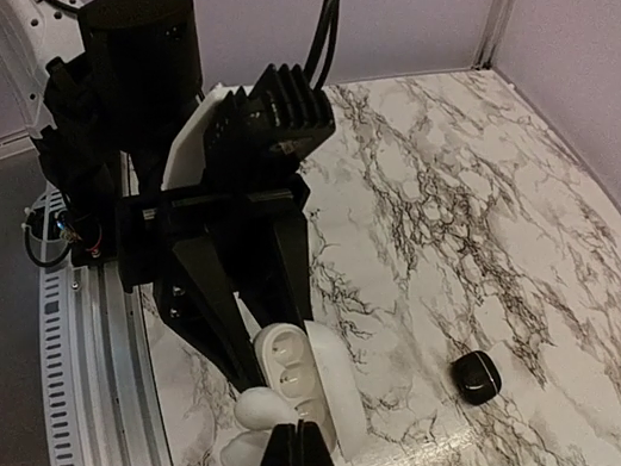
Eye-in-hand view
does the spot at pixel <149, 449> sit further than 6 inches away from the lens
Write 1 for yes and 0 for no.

1

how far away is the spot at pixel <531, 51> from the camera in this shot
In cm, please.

Approximately 67.4 centimeters.

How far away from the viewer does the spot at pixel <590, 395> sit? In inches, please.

Around 14.7 inches.

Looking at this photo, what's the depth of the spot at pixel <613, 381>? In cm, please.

I'd estimate 38.2 centimeters.

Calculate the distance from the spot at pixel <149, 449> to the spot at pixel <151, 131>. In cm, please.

I get 28.9 centimeters.

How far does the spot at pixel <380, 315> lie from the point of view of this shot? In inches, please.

16.7 inches from the camera.

